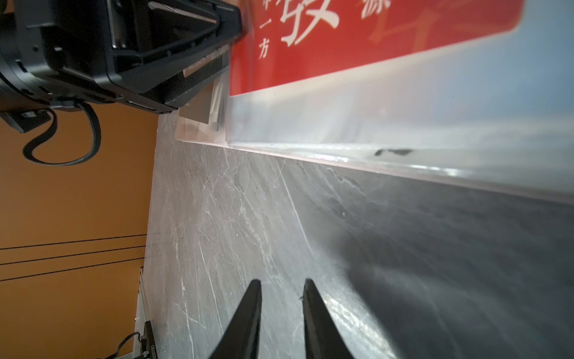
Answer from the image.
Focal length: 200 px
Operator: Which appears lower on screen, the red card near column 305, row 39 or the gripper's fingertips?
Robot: The gripper's fingertips.
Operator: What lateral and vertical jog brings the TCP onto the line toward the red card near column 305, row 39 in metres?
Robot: Right by 0.012 meters; up by 0.100 meters.
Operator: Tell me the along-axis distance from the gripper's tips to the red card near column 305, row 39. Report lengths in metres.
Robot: 0.063 meters.
